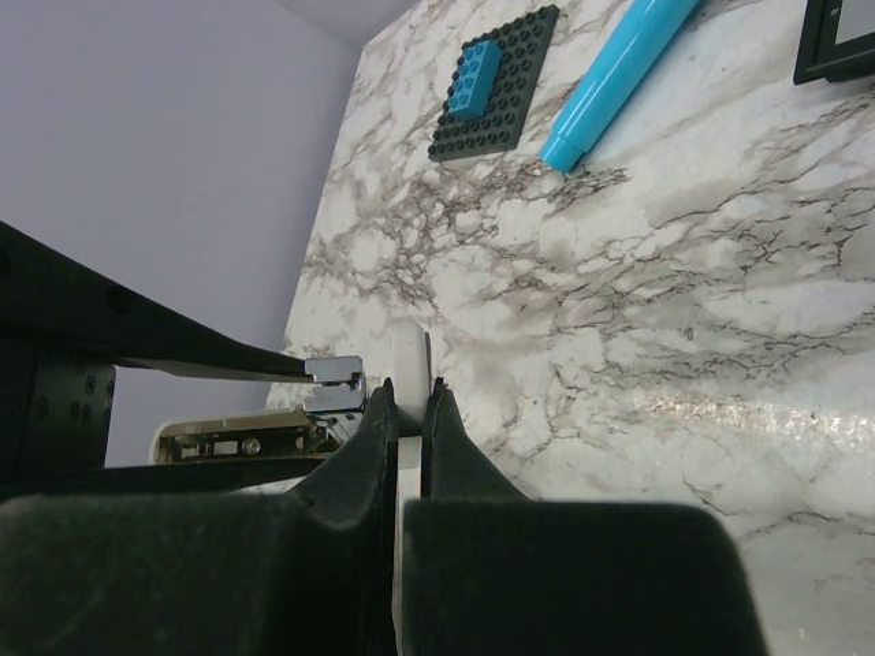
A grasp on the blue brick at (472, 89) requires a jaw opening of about 3 cm.
